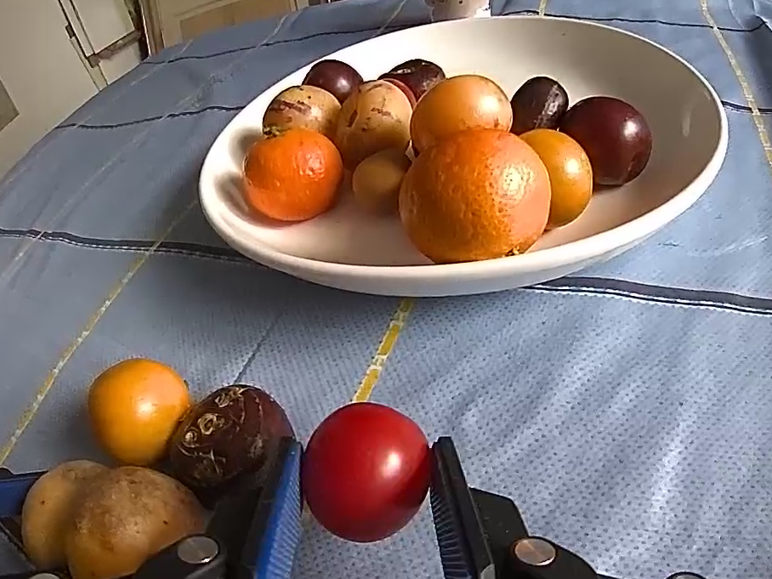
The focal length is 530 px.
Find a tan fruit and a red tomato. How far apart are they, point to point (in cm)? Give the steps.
Tan fruit: pixel (135, 510), depth ≈ 12.1 cm
Red tomato: pixel (366, 460), depth ≈ 11.1 cm
Difference in the image plane ≈ 6.4 cm
Depth difference = 12.1 - 11.1 = 1.0 cm
Straight-line distance = √(difference in the image plane² + depth difference²) = √(6.4² + 1.0²) = 6.5 cm
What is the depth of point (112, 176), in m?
0.371
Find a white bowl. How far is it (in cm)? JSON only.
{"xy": [348, 249], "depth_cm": 21.5}
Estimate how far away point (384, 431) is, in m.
0.115
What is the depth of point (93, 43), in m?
1.271
